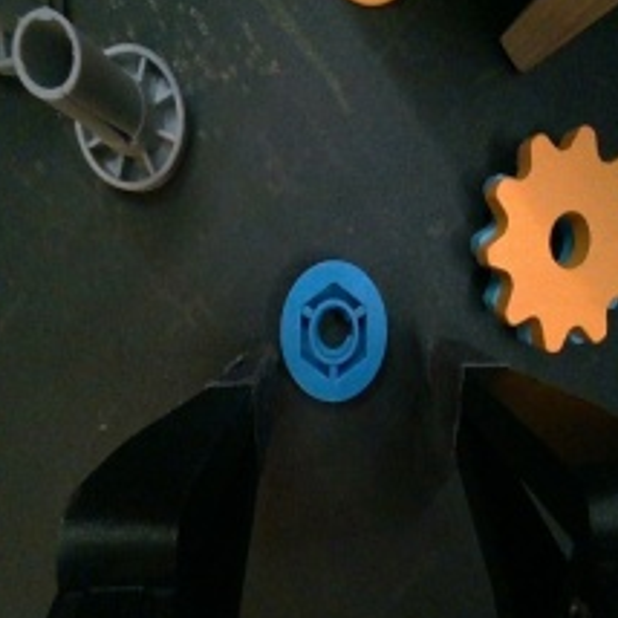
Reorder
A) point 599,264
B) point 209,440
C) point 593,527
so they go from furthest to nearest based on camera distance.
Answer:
point 599,264 > point 209,440 > point 593,527

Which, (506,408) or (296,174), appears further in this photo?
(296,174)

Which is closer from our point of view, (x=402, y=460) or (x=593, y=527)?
(x=593, y=527)

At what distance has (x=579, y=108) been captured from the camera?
0.146m

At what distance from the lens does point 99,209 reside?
0.482 feet

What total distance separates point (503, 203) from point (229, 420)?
0.093m

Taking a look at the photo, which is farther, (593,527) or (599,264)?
(599,264)

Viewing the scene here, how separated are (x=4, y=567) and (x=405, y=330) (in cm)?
14.4

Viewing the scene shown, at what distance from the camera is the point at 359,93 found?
14.6cm

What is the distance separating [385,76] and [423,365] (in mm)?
72

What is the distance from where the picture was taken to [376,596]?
154 millimetres

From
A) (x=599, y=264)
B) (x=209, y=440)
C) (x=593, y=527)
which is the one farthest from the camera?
(x=599, y=264)

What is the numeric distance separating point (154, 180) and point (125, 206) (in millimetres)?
15

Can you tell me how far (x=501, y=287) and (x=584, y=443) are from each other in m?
0.067

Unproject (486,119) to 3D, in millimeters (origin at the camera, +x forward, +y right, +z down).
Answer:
(146, 59, -47)

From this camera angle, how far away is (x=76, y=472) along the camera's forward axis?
0.151 metres

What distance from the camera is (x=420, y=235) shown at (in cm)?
14.8

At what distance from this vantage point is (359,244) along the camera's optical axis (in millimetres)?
148

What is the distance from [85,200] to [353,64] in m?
0.092

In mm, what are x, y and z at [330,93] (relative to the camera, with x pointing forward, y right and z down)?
(145, 7, -52)

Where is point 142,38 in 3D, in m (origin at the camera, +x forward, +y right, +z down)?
(0.144, -0.052, -0.064)

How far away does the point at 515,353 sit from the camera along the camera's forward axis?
0.150 m

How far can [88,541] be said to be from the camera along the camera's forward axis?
72 millimetres
